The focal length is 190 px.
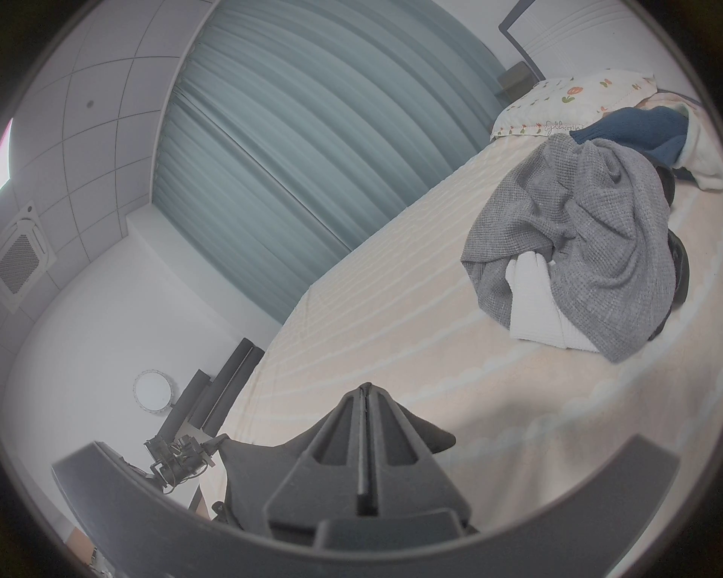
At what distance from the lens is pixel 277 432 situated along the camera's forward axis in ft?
1.206

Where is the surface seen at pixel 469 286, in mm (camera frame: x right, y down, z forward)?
(164, -3, 273)

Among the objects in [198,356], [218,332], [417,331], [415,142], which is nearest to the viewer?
[417,331]

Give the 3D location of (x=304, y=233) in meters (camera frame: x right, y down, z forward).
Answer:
(-0.478, -0.479, 1.605)

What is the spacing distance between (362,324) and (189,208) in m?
2.480

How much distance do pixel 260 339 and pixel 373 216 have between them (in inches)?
78.78

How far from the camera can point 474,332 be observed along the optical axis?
0.217 meters

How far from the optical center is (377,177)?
48.28 inches

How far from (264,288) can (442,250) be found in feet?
7.199

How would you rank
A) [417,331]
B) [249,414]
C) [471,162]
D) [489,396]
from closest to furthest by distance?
[489,396]
[417,331]
[249,414]
[471,162]

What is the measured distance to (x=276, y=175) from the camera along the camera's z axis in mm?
1345

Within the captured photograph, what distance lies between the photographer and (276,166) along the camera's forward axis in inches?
50.92

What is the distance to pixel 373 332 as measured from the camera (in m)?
0.394

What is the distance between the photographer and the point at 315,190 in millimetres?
1371

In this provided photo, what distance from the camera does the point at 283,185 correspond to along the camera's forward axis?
1384mm

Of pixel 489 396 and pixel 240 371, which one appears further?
pixel 240 371

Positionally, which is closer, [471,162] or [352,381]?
[352,381]

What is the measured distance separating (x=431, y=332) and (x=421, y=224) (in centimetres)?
48.1

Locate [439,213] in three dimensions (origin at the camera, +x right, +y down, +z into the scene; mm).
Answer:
(255, -245, 583)

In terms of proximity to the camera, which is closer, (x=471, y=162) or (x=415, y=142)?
(x=471, y=162)

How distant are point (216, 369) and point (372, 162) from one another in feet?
8.473

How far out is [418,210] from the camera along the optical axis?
0.798 m

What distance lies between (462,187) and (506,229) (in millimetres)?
551
